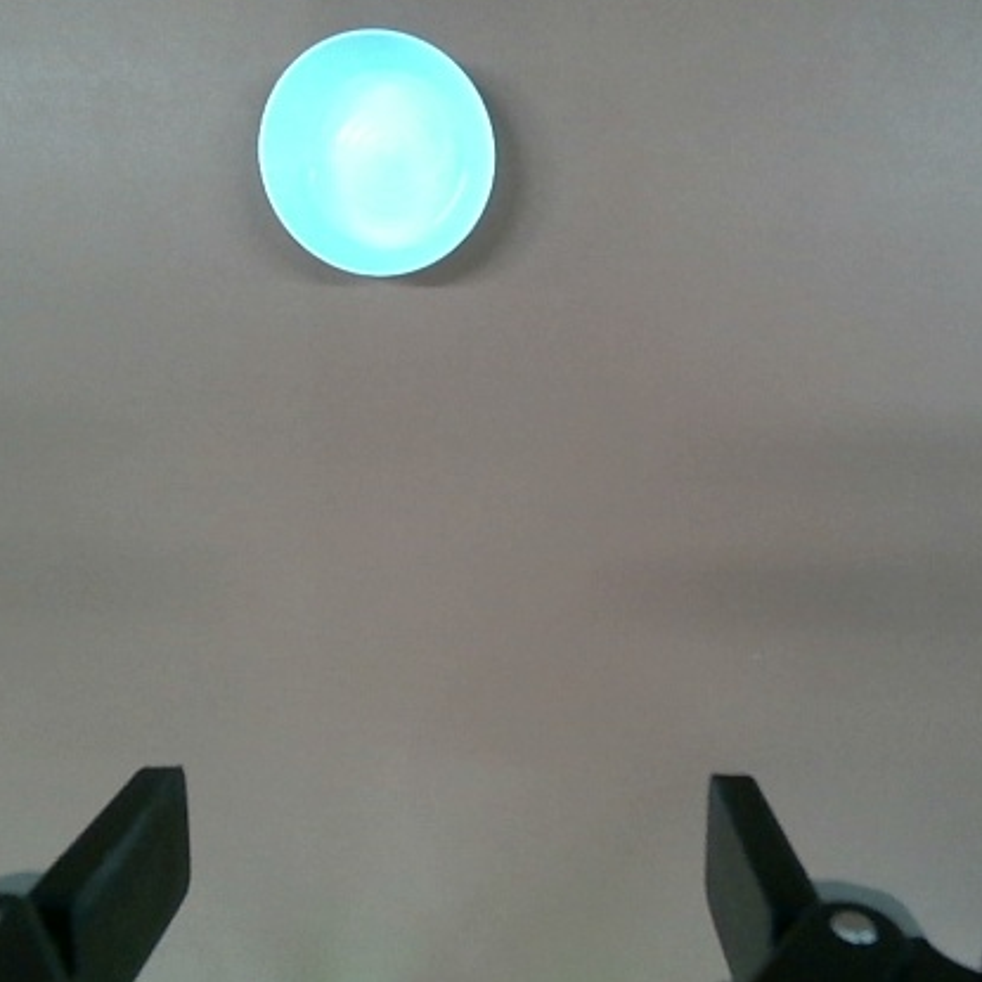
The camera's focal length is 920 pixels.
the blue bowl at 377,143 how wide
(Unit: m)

0.121 m

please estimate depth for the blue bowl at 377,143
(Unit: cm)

48.6 cm

